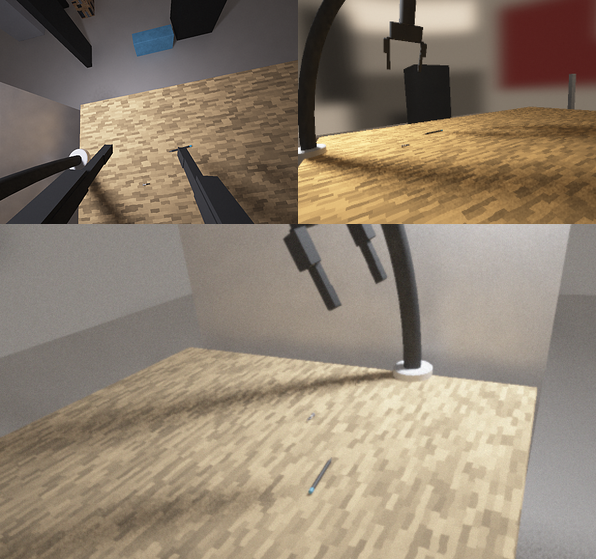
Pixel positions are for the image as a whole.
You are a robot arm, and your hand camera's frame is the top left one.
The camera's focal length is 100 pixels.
> State the gripper-frame displacement from the fingertips to the pen. I need it in inches. Number only. Positive means right and down and forward.
(4.2, 5.1, 8.7)
